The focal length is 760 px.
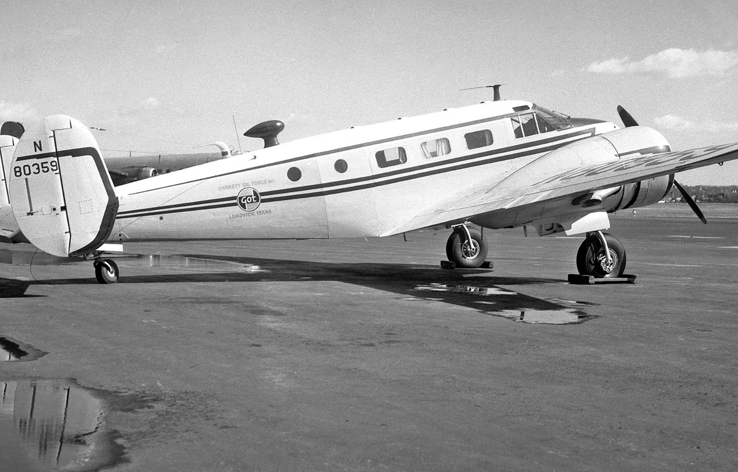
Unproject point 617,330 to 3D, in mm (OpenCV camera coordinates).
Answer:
(3612, 1370, 11007)

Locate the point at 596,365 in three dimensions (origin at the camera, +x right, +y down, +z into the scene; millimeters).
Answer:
(2626, 1500, 8764)

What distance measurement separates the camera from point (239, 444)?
593 centimetres

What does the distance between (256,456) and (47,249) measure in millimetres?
10318

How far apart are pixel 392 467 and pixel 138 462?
1.83 metres

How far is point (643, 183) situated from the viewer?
16.9 m

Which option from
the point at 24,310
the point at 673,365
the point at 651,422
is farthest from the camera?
the point at 24,310

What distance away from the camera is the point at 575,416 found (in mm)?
6766

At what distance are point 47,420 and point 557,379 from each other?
16.5 ft

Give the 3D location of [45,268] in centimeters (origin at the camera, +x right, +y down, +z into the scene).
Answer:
(-854, 86, 2003)

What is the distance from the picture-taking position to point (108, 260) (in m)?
16.6

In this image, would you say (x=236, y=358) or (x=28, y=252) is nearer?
(x=236, y=358)

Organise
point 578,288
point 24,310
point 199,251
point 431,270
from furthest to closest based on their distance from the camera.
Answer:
point 199,251 → point 431,270 → point 578,288 → point 24,310

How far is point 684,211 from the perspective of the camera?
76.6m

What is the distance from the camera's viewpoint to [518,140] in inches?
721

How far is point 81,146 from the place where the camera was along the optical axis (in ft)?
48.1

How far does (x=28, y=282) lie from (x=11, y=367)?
30.3 ft

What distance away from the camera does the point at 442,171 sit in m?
17.9

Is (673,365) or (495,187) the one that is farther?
(495,187)

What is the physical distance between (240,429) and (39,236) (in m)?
9.68

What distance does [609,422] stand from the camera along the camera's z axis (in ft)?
21.6

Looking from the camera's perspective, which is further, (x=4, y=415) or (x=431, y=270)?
(x=431, y=270)

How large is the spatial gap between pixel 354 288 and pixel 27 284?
7.16 metres
